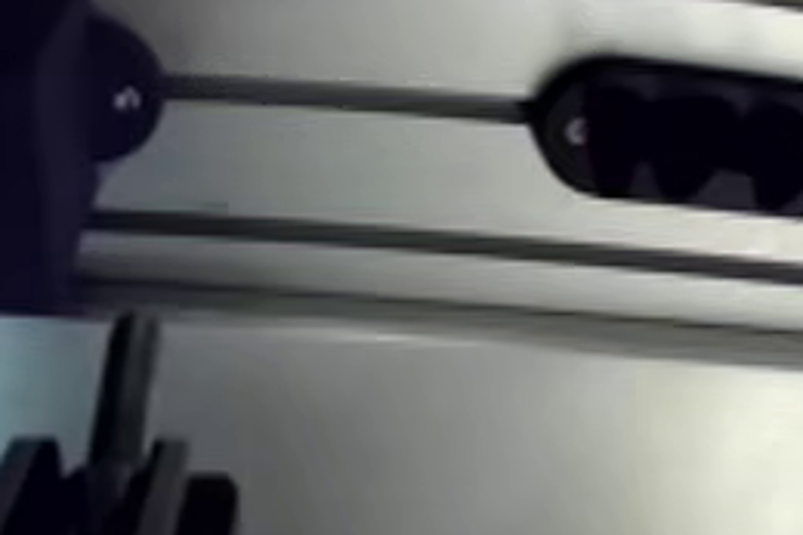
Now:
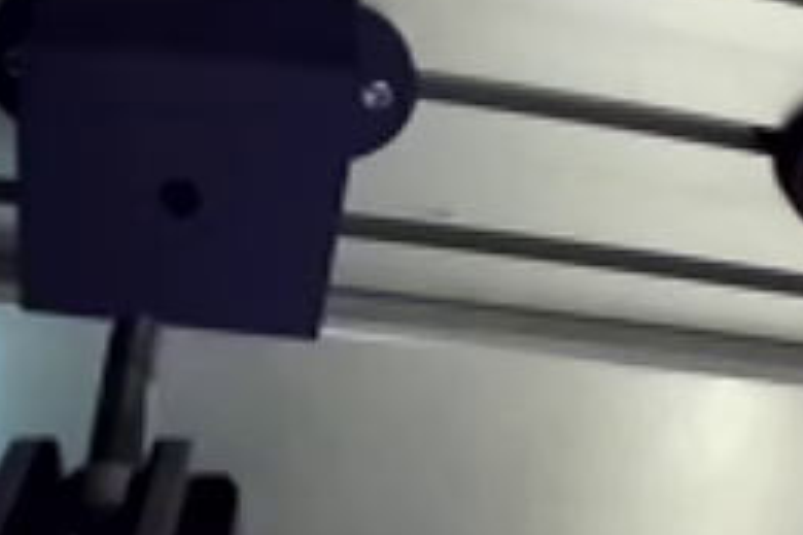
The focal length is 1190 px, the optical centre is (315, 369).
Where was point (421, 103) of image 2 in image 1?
[171, 104]
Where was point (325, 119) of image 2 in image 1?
[14, 116]
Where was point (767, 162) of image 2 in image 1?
[524, 132]
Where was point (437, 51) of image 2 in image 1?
[185, 55]
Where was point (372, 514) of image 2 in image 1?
hidden
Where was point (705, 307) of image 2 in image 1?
[502, 284]
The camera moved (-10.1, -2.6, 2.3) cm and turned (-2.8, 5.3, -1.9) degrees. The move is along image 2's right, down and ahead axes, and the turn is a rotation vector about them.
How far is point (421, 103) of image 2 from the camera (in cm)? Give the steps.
In image 1: (171, 104)
Lens distortion: small
Corrected for the turn = (171, 104) rotated by (2.8, -5.3, 1.9) degrees = (65, 31)
Parallax in x = 65 − 421 = -356 px
Pixels from centre = 65 − 315 = -250 px
Depth = (focal length × move right − pixels from centre × move ahead) ÷ parallax = (1190 × (-10.1) − (-250) × 2.3) ÷ (-356) = (-12019 − (-575)) ÷ (-356) = -11444 ÷ (-356) = 32.1 cm
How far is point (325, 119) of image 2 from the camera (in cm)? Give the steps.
In image 1: (14, 116)
Lens distortion: too large to triangulate
Estimated depth ≈ 25.1 cm
